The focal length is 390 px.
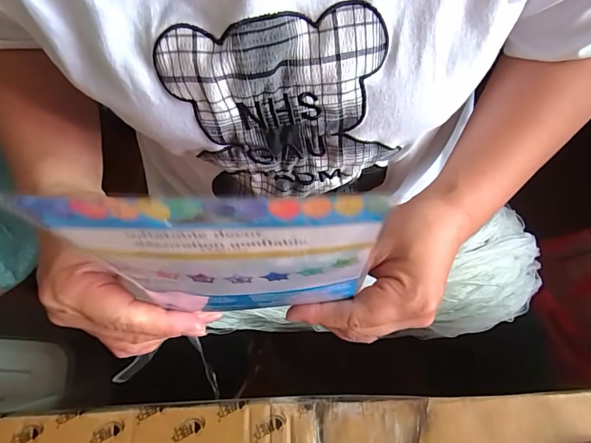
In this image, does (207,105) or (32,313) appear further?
(32,313)

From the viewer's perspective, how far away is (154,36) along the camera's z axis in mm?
183

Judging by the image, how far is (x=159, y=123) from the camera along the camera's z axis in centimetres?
21.5

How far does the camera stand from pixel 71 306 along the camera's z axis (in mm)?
227

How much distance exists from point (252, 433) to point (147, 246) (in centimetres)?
16.9

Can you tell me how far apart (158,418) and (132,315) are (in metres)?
0.084

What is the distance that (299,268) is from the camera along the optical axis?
0.173 m

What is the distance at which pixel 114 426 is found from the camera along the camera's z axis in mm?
272

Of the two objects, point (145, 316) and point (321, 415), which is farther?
point (321, 415)

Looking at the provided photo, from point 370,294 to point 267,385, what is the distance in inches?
33.82

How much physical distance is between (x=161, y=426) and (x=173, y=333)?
7.5cm

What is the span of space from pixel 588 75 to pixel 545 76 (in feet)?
0.108

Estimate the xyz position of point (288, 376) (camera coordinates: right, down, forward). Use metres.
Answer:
(-0.012, 0.379, 1.016)

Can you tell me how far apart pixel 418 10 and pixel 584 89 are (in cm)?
18.1

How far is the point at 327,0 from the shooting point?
6.57 inches

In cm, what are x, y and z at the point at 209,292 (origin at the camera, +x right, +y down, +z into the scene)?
(-4.2, 3.4, 20.2)

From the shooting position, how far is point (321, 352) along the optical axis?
1034 millimetres

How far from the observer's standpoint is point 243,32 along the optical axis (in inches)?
6.65

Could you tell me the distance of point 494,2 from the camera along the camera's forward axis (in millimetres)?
167

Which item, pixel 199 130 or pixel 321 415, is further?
pixel 321 415

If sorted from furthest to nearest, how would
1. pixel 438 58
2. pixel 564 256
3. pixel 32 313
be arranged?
pixel 32 313 → pixel 564 256 → pixel 438 58

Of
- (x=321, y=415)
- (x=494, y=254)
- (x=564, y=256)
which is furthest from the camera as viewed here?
(x=564, y=256)

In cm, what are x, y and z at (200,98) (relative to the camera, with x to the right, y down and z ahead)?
(-4.8, -6.3, 19.7)
